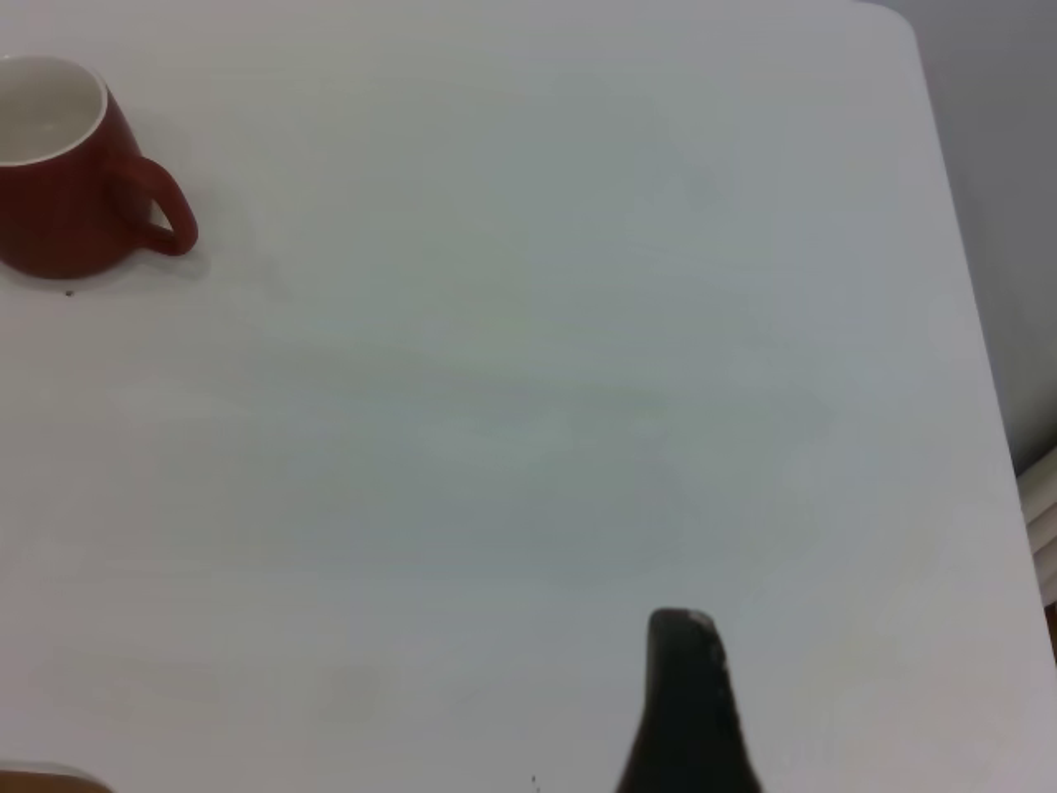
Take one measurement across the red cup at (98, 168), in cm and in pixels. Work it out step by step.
Actual span ≈ 10.3 cm
Edges: (98, 76), (98, 271)
Apparent span = 271 - 76 = 195 px
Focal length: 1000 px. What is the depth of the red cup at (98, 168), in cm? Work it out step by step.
Depth = focal length * actual span / apparent span = 1000 * 10.3 / 195 = 52.8 cm
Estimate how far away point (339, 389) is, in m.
0.54
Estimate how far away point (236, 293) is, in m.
0.56
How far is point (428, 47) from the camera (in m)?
0.67
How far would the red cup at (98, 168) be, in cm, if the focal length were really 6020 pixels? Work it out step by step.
Depth = focal length * actual span / apparent span = 6020 * 10.3 / 195 = 318.0 cm
